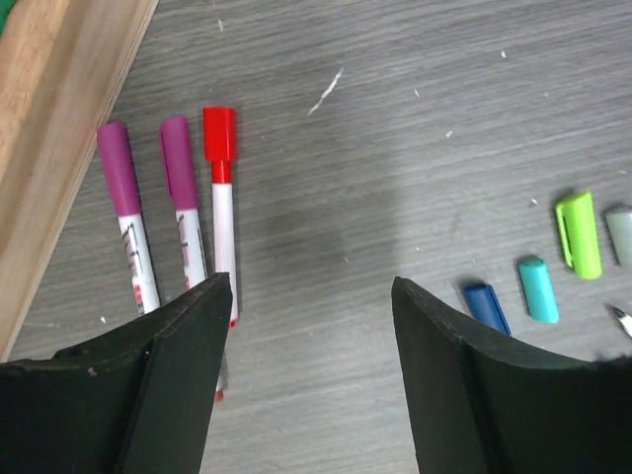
Prompt: What is the remaining forward travel for the fingers to reach the pen at <113, 140>? Reply in plain English.
Response: The forward offset of the pen at <113, 140> from the gripper's fingertips along the gripper's pointing direction is 6.1 cm.

Prompt: Give the horizontal offset in the image from the fingertips to the pen at <113, 140>. Reply in plain English.
Response: The arm's lateral step to align the jaws with the pen at <113, 140> is 8.9 cm left.

Prompt: Determine whether the red cap at <220, 118> is positioned to the right of the gripper in the frame. Answer yes or no.
Response: no

Prompt: How far ahead of the fingertips is the red cap at <220, 118>, measured along the gripper's pointing direction? Reply in plain English.
Response: Measured along the approach axis, the fingertips are short of the red cap at <220, 118> by 6.6 cm.

